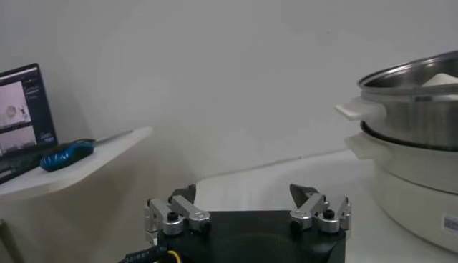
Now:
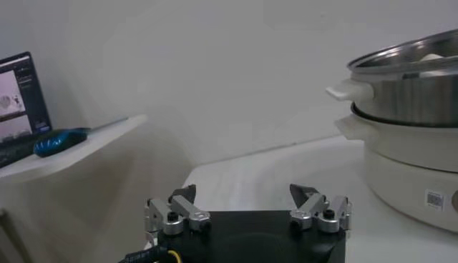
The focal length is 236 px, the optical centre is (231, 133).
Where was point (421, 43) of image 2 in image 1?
[432, 62]
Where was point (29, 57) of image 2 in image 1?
[37, 68]
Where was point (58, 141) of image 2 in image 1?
[65, 156]
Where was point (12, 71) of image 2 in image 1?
[20, 82]
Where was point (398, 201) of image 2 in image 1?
[412, 223]
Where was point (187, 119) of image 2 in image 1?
[192, 132]
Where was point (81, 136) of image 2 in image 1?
[88, 149]
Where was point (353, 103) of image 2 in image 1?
[363, 121]
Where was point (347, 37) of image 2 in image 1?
[353, 53]
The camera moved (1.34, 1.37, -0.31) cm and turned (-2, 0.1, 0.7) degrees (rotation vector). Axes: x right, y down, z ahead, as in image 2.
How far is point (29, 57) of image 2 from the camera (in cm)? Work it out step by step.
Match in image 1: (37, 68)
Lens distortion: small
Corrected for the turn = (37, 68) rotated by (2, -0.1, -0.7) degrees = (33, 61)
Parallax in x = 33 − 29 = 4 px, too small to triangulate
Depth ≈ 64.6 cm
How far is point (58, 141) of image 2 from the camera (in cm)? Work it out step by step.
Match in image 1: (65, 156)
Lens distortion: small
Corrected for the turn = (65, 156) rotated by (2, -0.1, -0.7) degrees = (65, 150)
Parallax in y = 150 − 141 = 9 px, too small to triangulate
Depth ≈ 40.9 cm
